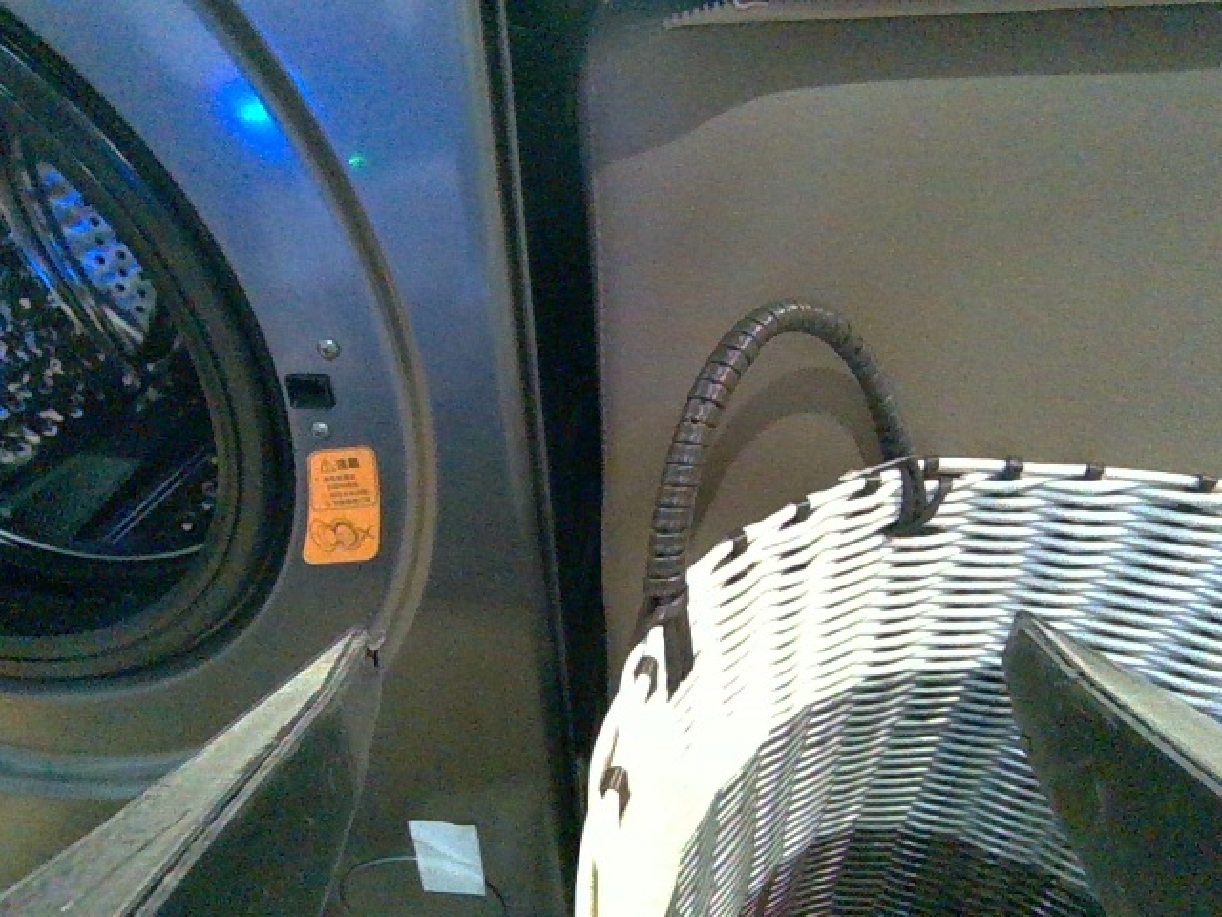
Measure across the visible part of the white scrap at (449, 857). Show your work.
Physical span: about 4.1 cm
Edges: (415, 857), (482, 857)
Apparent span = 482 - 415 = 67 px
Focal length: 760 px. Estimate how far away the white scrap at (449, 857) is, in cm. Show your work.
Distance = focal length * physical span / apparent span = 760 * 4.1 / 67 = 46.5 cm
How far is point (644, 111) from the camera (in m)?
0.267
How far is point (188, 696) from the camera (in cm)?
41.0
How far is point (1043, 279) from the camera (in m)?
0.281
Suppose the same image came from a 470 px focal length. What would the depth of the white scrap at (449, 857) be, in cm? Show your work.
Distance = focal length * physical span / apparent span = 470 * 4.1 / 67 = 28.8 cm
